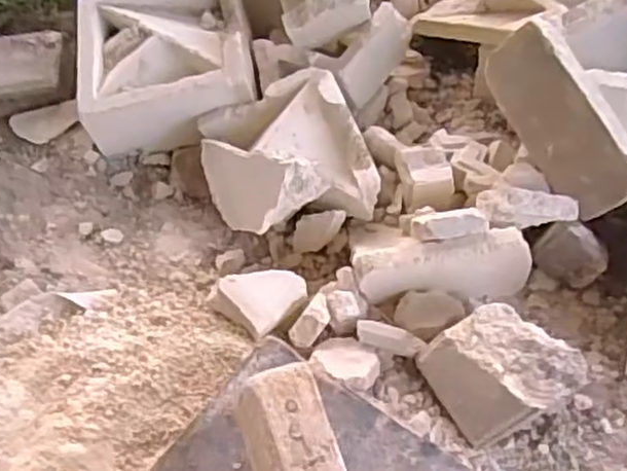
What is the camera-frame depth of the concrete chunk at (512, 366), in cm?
68.9
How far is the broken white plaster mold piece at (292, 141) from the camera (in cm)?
80.9
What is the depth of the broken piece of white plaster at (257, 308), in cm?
75.1
